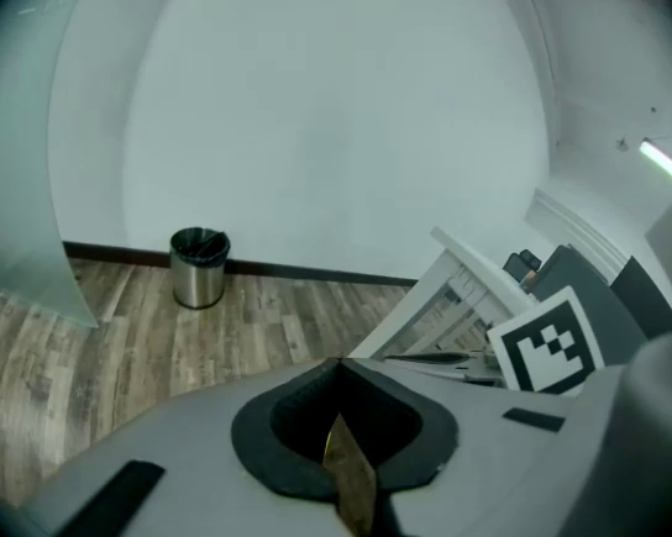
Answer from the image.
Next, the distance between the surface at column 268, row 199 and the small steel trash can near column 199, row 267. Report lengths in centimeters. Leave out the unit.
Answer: 44.0
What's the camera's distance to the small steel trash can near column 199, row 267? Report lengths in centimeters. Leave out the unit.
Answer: 62.7
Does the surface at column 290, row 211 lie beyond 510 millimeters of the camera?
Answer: yes
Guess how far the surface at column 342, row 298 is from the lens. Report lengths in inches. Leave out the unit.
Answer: 51.4
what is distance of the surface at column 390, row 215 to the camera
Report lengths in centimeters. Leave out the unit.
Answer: 120.3
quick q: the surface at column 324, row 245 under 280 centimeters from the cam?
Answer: yes
